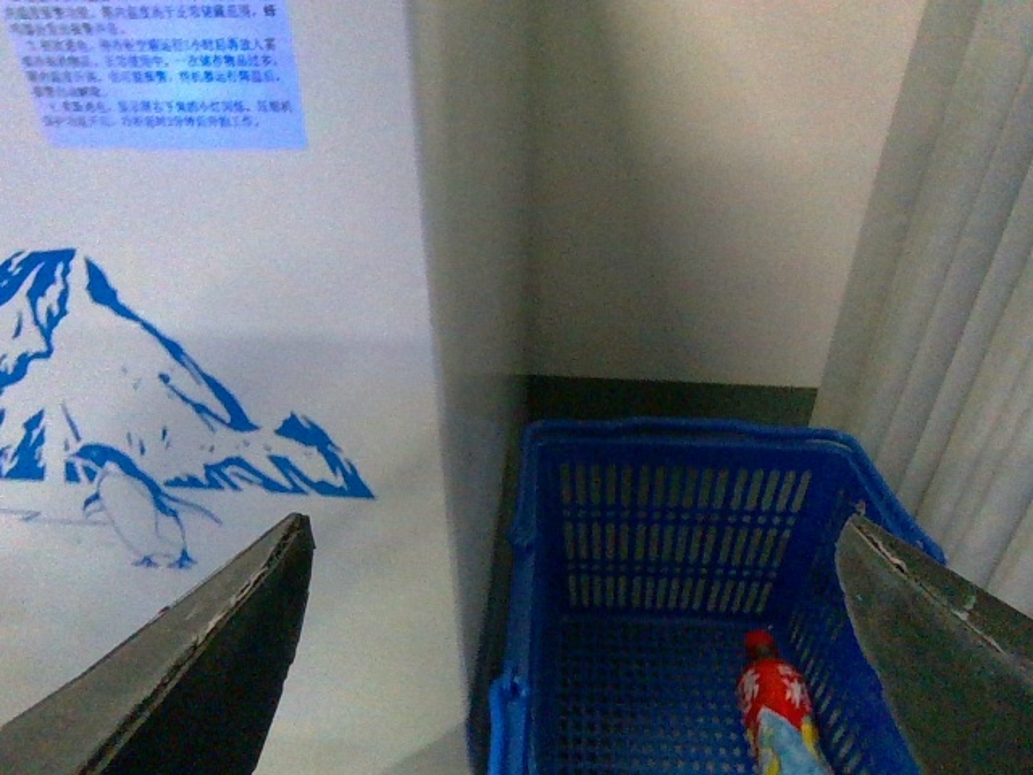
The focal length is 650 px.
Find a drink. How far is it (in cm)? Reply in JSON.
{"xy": [778, 711], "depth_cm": 60.3}
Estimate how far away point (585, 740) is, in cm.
63.8
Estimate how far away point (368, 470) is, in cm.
33.7
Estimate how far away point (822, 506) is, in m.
0.636
